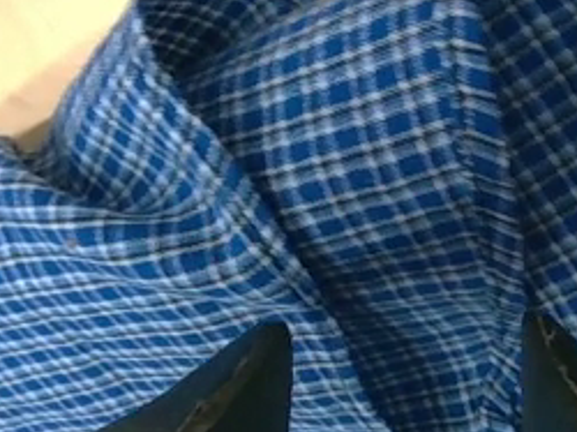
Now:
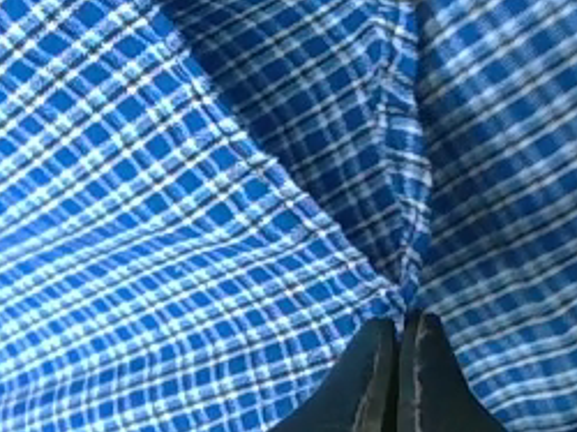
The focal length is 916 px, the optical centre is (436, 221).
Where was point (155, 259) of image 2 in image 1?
hidden
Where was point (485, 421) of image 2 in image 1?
on the gripper
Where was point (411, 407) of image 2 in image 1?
on the gripper
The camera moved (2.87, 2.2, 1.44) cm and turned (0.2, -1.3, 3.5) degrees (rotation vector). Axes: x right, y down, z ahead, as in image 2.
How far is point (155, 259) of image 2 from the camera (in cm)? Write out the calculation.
Match in image 1: hidden, so can't triangulate
Estimated depth ≈ 18.7 cm
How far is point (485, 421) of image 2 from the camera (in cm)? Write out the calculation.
Match in image 1: it moves with the camera, so can't triangulate
Estimated depth ≈ 9.8 cm
